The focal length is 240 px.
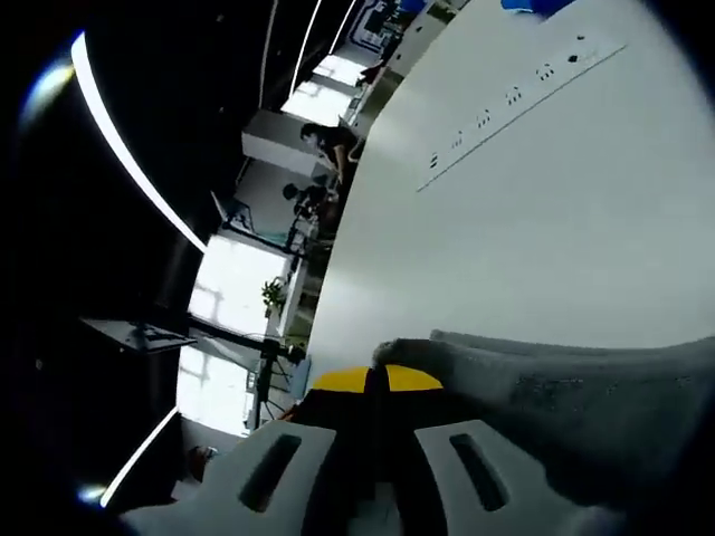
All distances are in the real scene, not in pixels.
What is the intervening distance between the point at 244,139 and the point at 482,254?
15.460 feet

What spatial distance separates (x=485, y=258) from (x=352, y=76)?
22.728ft

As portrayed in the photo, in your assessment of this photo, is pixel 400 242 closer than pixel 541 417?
No

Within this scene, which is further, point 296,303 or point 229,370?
point 229,370

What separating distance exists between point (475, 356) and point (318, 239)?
211.3 cm

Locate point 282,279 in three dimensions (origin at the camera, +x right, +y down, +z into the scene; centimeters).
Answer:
(-129.3, 28.4, 328.1)

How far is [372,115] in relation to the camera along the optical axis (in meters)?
2.603

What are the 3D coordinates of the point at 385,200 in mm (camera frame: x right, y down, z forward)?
(26, -101, 389)

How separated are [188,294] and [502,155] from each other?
4.881 meters

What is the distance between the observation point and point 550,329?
0.285 feet

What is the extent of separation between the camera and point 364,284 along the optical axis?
35.5cm

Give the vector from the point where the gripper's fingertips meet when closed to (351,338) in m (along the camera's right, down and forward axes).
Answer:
(-0.039, 0.061, 0.206)

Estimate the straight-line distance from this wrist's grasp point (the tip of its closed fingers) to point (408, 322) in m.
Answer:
0.088

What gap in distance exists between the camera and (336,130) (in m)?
2.071

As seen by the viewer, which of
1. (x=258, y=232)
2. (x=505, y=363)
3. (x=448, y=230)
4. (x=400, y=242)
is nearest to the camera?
(x=505, y=363)

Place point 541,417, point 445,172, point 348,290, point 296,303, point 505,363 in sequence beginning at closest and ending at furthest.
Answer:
point 541,417 < point 505,363 < point 445,172 < point 348,290 < point 296,303

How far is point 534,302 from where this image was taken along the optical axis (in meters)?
0.101

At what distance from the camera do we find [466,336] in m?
0.139

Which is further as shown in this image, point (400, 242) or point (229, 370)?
point (229, 370)

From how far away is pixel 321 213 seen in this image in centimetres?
228.6

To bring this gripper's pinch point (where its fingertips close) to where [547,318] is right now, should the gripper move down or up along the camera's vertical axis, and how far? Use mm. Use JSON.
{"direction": "up", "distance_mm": 26}

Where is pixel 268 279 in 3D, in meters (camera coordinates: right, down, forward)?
(-1.896, 0.362, 4.103)

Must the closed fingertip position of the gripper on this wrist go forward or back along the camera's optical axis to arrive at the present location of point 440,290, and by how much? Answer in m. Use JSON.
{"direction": "forward", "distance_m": 0.056}

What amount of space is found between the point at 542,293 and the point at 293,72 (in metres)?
6.195

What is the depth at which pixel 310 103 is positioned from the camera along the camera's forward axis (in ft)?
14.743

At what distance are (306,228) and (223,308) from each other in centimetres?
282.9

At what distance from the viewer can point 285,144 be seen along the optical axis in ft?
11.851
